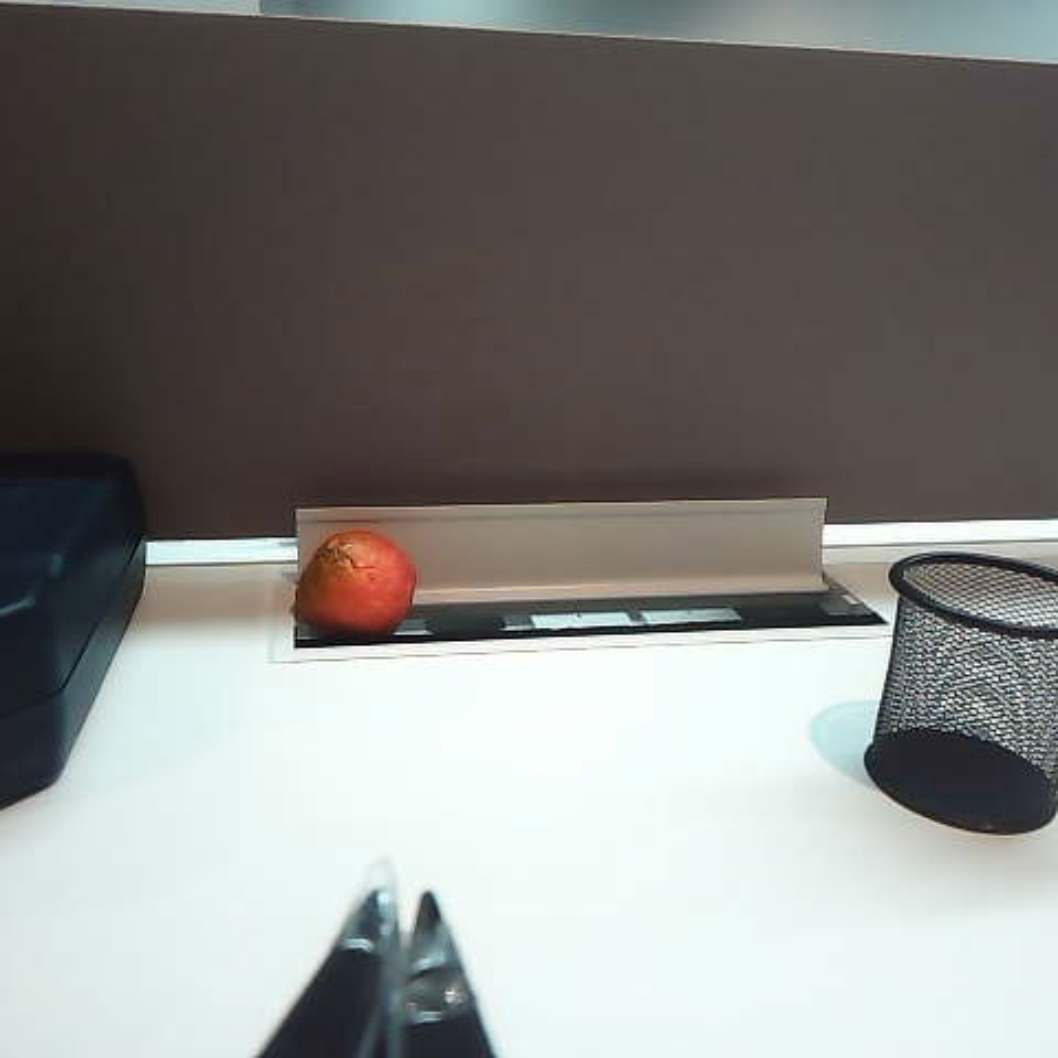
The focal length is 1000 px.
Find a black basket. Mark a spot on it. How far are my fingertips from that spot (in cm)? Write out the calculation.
Where the fingertips would meet: at (397, 932), depth ≈ 9.5 cm
Black basket: at (992, 638), depth ≈ 41.0 cm
Forward = object depth - fingertip depth = 41.0 - 9.5 = 31.5 cm
Right of the fingertips ≈ 21.2 cm
Down from the fingertips ≈ 0.5 cm
Total distance = √(forward² + right² + down²) = √(31.5² + 21.2² + 0.5²) = 38.0 cm
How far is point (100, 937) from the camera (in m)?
0.358
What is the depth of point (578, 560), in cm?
68.5
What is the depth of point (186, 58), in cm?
57.3
